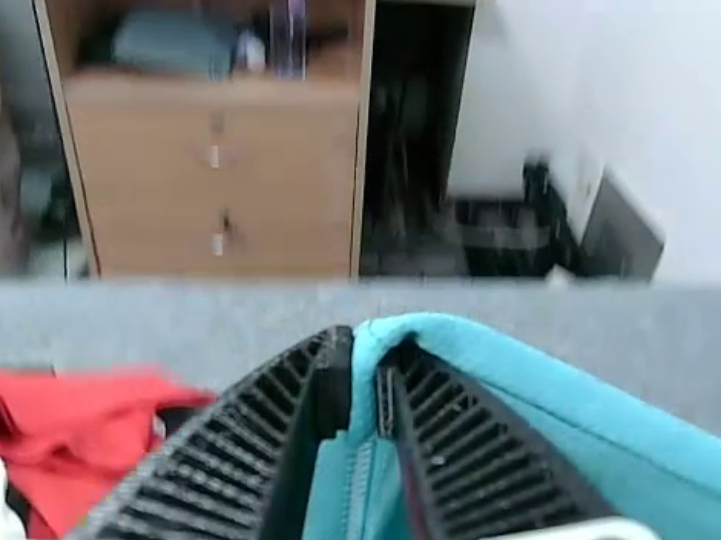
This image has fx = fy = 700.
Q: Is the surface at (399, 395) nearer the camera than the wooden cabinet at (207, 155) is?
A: Yes
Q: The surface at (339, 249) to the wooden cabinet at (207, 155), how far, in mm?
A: 333mm
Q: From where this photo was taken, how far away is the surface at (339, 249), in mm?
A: 1472mm
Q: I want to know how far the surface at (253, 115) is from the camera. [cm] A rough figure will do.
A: 130cm
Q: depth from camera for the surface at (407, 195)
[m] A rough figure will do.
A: 2.00m
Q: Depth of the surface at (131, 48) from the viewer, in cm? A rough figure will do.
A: 128cm
